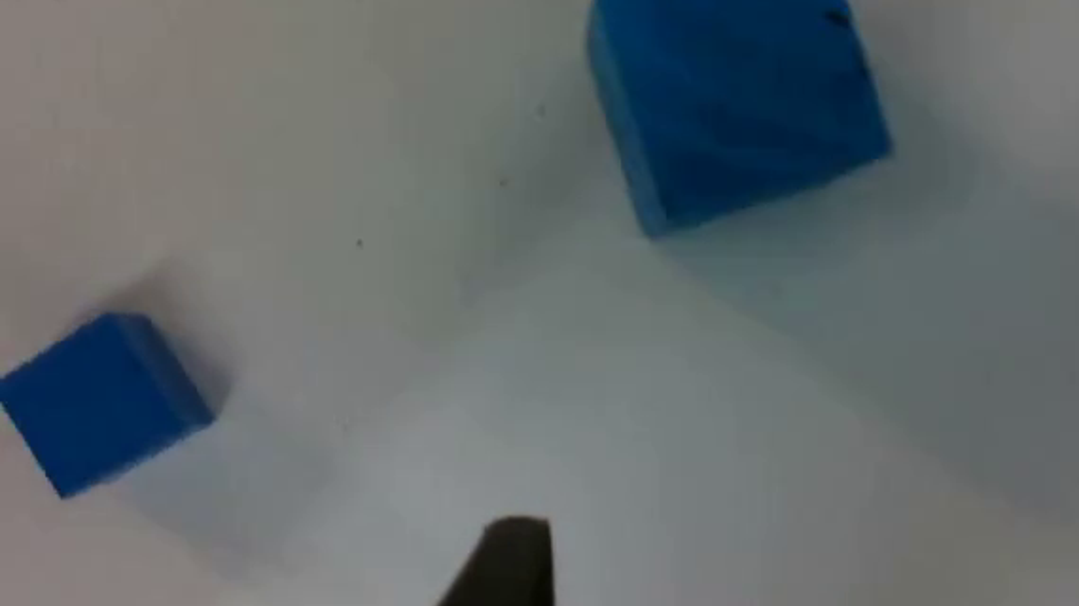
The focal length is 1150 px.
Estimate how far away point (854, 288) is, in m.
0.282
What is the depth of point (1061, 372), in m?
0.285
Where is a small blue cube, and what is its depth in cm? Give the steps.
Location: (105, 402)
Opposite edges: (65, 337), (142, 460)
Apparent span = sqrt((142 - 65)**2 + (460 - 337)**2) = 145 px
Actual span ~ 3.0 cm
Depth = focal length * actual span / apparent span = 1150 * 3.0 / 145 = 23.8 cm
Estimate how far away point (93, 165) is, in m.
0.269
